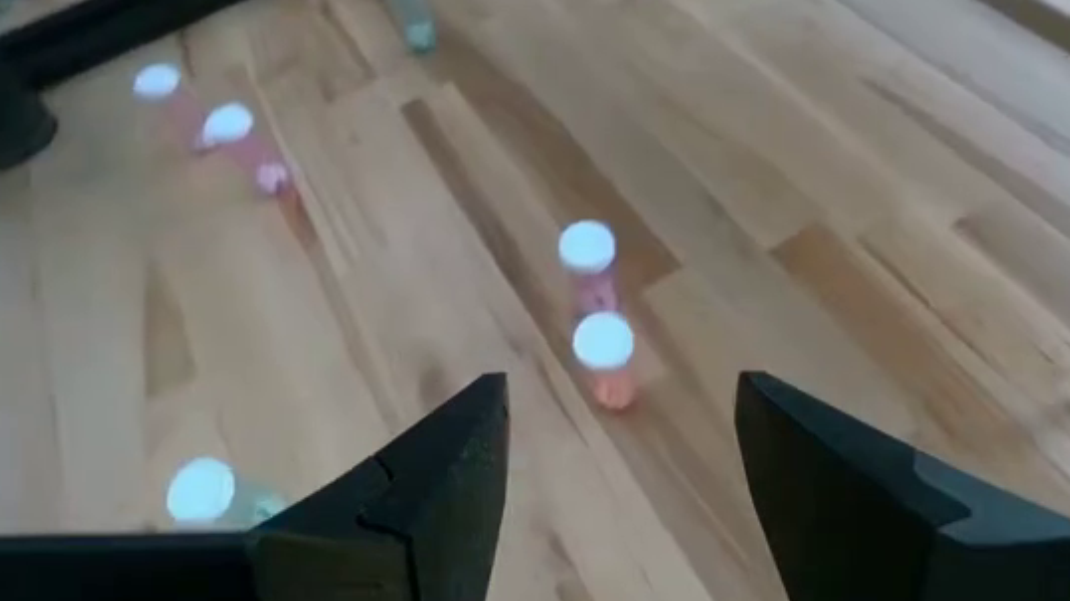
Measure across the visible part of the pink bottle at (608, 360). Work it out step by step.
True size ≈ 2.0 cm
Edges: (582, 362), (629, 360)
Size in the image = √((629 − 582)² + (362 − 360)²) = 47 px
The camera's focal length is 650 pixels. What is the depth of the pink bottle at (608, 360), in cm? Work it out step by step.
Depth = focal length × true size ÷ size in the image = 650 × 2.0 ÷ 47 = 27.7 cm
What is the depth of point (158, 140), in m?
0.490
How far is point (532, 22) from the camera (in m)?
0.502
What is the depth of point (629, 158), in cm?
41.7
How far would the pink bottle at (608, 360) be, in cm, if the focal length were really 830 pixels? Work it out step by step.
Depth = focal length × true size ÷ size in the image = 830 × 2.0 ÷ 47 = 35.3 cm
